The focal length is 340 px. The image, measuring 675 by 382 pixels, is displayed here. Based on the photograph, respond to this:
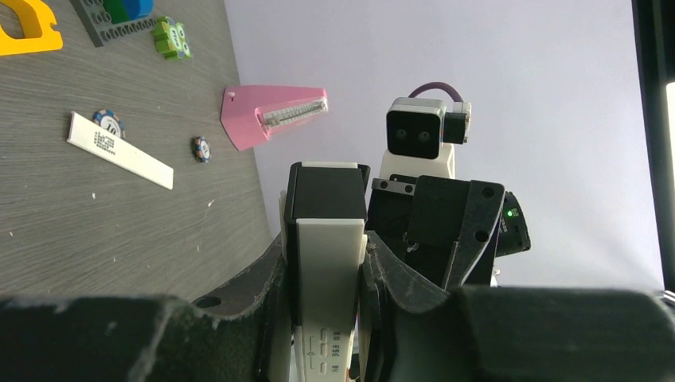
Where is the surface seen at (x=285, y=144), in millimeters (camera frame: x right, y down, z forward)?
(-128, -116, 844)

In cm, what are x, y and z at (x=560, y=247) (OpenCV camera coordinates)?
(55.6, 14.0, 84.8)

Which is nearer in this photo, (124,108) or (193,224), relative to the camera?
(124,108)

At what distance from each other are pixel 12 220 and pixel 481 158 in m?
0.838

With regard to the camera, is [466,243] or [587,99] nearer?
[466,243]

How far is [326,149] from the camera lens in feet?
2.768

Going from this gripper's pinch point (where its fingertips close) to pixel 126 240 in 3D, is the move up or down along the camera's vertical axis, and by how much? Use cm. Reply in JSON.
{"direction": "down", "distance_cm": 3.1}

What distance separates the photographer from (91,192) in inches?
12.13

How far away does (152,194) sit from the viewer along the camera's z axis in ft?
1.302

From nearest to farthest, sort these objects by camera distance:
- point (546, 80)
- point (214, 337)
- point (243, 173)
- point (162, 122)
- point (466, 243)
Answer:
point (214, 337) < point (466, 243) < point (162, 122) < point (243, 173) < point (546, 80)

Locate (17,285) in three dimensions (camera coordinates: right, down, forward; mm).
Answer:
(-217, 63, 231)

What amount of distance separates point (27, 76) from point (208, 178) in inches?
11.56

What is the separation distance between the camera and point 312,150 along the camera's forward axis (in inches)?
33.25

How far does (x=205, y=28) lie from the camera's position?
25.36 inches

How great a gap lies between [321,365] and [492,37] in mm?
880

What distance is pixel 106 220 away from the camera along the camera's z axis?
31.9 cm

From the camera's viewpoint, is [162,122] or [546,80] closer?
[162,122]

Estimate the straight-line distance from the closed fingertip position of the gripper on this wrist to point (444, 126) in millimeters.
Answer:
150

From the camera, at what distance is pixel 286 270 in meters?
0.099

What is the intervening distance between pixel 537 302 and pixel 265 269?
0.074m

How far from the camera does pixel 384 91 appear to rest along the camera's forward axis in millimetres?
827

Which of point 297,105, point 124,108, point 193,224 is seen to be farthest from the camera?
point 297,105

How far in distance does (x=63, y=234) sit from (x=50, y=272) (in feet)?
0.104

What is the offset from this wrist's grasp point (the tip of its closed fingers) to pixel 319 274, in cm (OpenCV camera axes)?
(-0.2, 0.7, -4.5)

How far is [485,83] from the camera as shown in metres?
0.817

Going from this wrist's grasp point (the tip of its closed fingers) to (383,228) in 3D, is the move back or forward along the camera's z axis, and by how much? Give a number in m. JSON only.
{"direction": "forward", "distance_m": 0.119}

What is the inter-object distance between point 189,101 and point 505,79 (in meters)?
0.704
